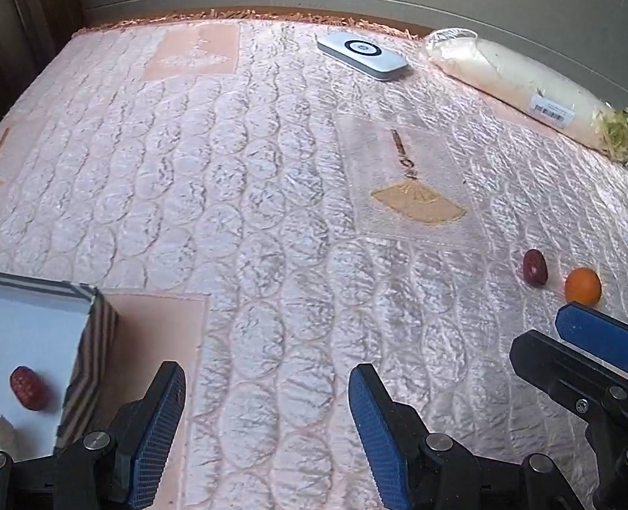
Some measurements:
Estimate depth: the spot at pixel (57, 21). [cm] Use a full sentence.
The z-distance from the camera to the spot at pixel (57, 21) is 44.1 cm.

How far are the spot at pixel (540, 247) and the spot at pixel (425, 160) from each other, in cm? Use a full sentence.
The spot at pixel (425, 160) lies at a distance from the spot at pixel (540, 247) of about 12.2 cm.

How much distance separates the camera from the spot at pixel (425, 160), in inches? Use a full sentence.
The spot at pixel (425, 160) sits 11.7 in from the camera.

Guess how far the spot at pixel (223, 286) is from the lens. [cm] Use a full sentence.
In this image, the depth of the spot at pixel (223, 286) is roughly 20.8 cm.

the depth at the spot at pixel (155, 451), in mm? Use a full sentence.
The camera sees the spot at pixel (155, 451) at a depth of 76 mm.

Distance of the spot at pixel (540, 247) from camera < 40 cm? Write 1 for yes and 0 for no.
1

